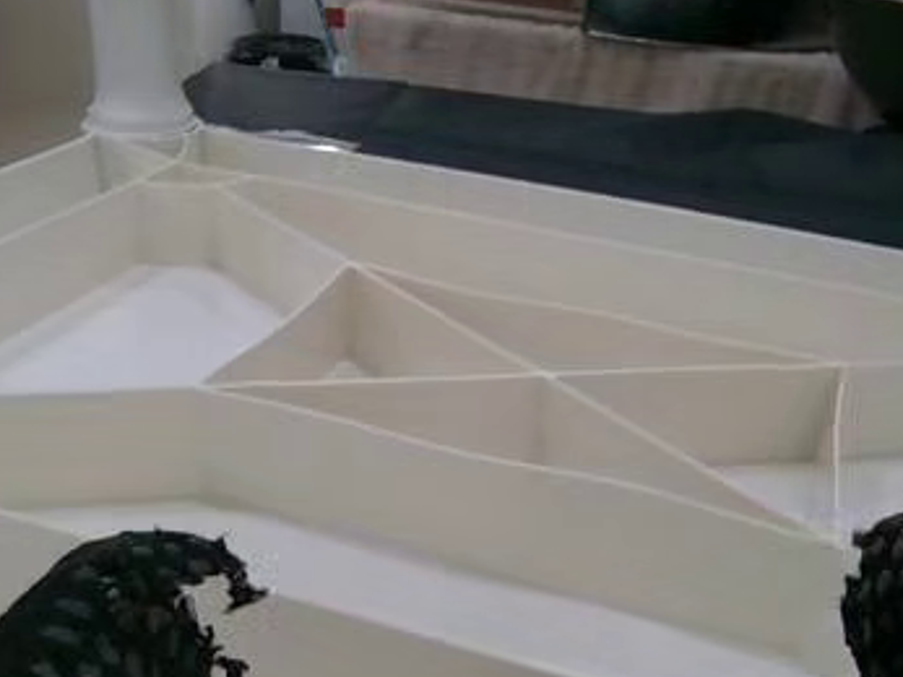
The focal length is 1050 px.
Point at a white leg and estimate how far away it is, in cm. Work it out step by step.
Location: (141, 102)
Edge pixels: (88, 12), (171, 10)
Span in pixels = sqrt((171 - 88)**2 + (12 - 10)**2) = 83 px
Actual span ~ 3.0 cm
Distance from the camera = focal length * actual span / span in pixels = 1050 * 3.0 / 83 = 38.0 cm
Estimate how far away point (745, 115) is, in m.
0.633
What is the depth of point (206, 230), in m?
0.359
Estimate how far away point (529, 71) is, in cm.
91.3
